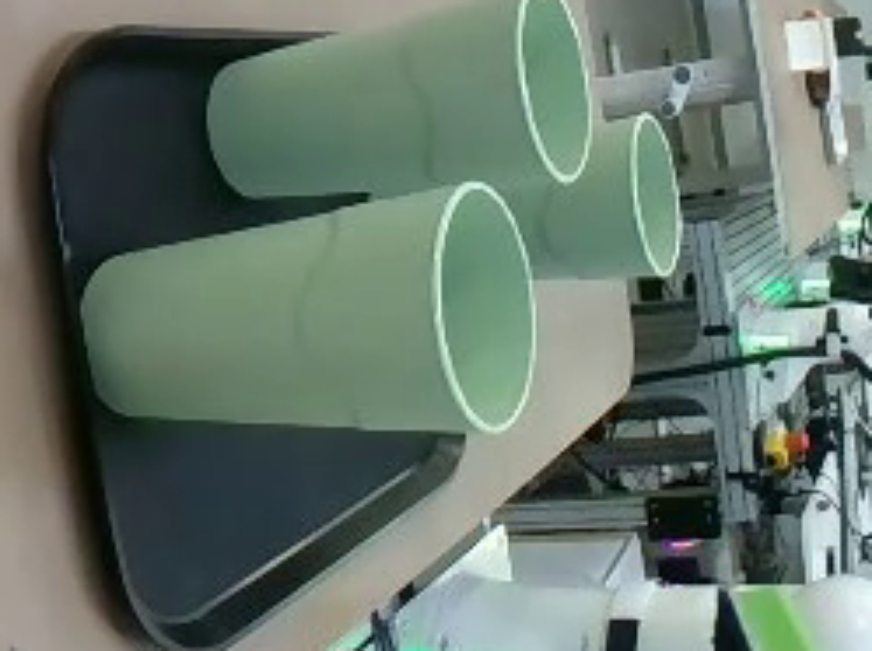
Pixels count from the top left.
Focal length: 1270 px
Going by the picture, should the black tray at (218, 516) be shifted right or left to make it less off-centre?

right

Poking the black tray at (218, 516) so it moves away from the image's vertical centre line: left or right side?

right

